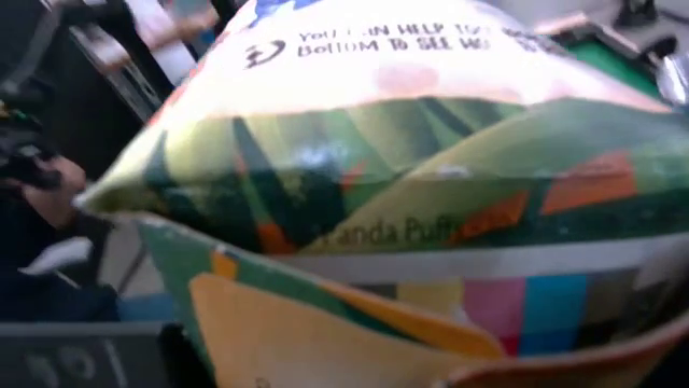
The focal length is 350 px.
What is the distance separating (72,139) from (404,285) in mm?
3229

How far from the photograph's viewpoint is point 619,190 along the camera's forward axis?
0.154ft

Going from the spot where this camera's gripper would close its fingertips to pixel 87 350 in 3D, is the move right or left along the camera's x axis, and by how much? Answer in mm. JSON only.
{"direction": "left", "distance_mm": 38}

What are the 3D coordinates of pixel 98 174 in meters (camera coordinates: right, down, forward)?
(-1.943, -0.179, 2.713)

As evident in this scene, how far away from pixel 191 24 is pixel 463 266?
3.27 m

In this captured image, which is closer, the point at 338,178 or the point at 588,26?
the point at 338,178

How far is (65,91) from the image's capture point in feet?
8.29

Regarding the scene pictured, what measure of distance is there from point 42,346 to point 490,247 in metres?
0.05

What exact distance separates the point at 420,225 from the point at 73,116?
328.9cm

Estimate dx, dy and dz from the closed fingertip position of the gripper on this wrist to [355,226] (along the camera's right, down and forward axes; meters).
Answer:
(-0.009, -0.014, -0.061)

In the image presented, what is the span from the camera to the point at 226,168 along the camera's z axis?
0.05 m

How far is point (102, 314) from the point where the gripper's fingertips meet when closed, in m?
1.00

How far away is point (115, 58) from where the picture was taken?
2.79 m

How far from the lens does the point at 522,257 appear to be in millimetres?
49

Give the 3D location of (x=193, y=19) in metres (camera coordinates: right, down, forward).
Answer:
(-1.227, -1.409, 2.771)

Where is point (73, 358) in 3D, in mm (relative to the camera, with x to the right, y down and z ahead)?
(-29, 17, 37)

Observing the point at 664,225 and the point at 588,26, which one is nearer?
the point at 664,225

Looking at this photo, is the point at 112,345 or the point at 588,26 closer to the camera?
the point at 112,345

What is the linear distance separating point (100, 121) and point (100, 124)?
0.089ft

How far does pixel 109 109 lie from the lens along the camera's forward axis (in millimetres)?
2883

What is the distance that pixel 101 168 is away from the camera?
2.75 meters

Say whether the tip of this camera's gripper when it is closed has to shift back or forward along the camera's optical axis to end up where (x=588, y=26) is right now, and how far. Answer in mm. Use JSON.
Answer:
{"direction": "forward", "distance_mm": 678}

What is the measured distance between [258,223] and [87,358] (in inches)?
0.92

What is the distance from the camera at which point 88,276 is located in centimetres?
224.3

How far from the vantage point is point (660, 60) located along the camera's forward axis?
0.62 metres
